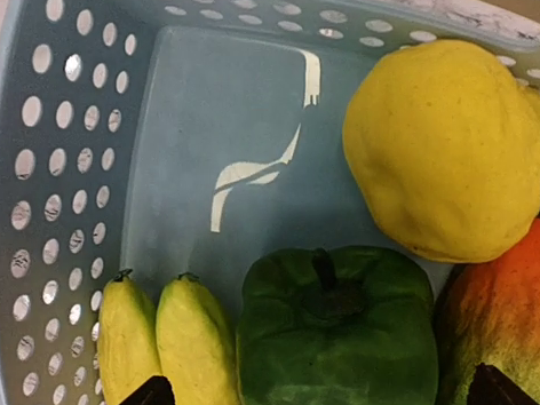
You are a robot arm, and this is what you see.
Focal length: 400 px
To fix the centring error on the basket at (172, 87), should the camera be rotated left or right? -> Left.
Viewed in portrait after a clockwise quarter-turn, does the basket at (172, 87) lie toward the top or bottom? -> Top.
